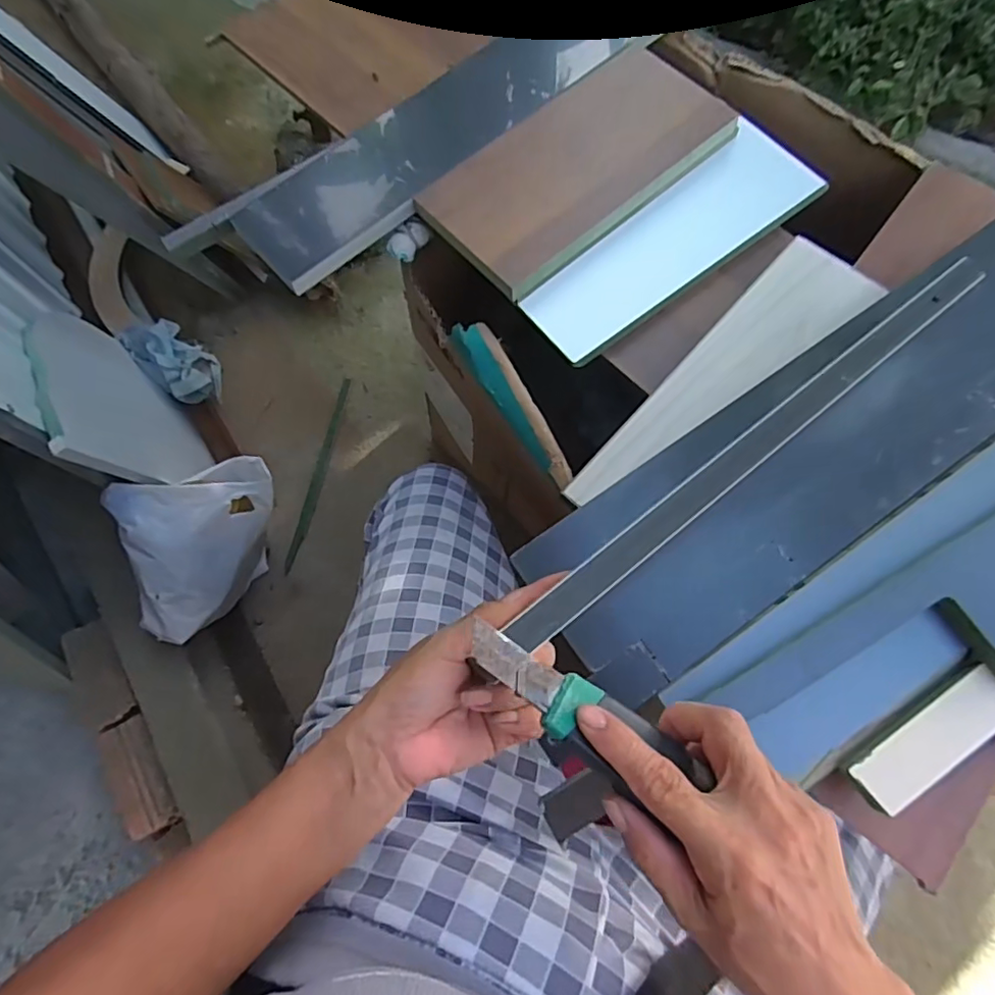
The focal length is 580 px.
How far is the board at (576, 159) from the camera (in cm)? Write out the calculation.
Opposite edges: (461, 254), (689, 78)
True span ≈ 25.4 cm
Apparent span = sqrt((689 - 461)^2 + (254 - 78)^2) = 288 px
Depth = focal length * true span / apparent span = 580 * 25.4 / 288 = 51.2 cm
